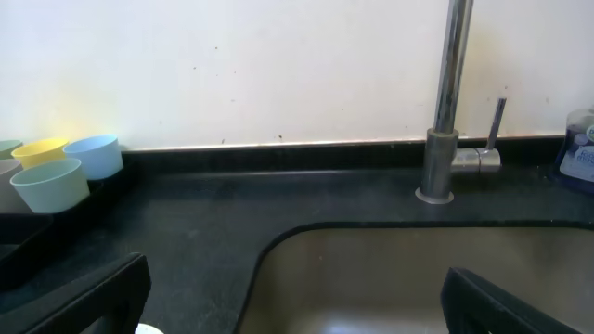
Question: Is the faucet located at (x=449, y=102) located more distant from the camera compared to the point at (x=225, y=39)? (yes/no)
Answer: No.

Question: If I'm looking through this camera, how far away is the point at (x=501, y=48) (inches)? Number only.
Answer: 16.7

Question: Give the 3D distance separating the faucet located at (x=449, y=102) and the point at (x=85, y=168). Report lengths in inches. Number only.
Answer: 20.1

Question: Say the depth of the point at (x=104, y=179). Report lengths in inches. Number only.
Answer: 18.3

